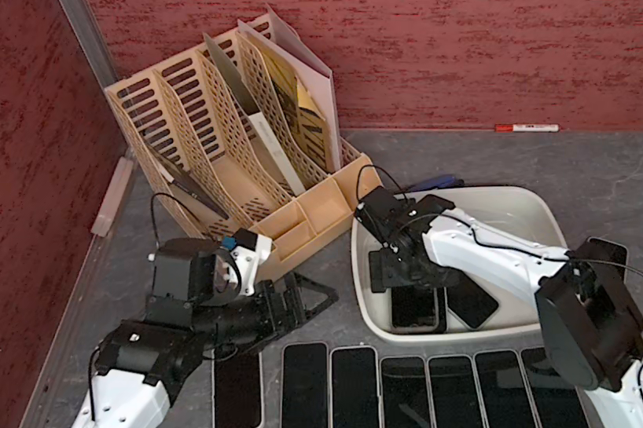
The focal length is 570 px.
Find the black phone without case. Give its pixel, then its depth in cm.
(467, 303), 97.1 cm
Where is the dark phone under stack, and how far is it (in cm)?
(423, 307), 94.1 cm
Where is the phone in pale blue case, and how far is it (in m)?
(456, 407), 0.855 m
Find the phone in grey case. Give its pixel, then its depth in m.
(501, 404), 0.845 m
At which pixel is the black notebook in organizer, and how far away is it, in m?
(185, 178), 1.124 m
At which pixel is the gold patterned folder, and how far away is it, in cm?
(310, 74), 90.2 cm
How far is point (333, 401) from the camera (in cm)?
85.9
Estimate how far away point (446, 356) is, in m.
0.915
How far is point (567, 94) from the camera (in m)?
1.200
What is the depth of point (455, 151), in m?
1.211
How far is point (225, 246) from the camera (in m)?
0.719
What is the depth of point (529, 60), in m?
1.126
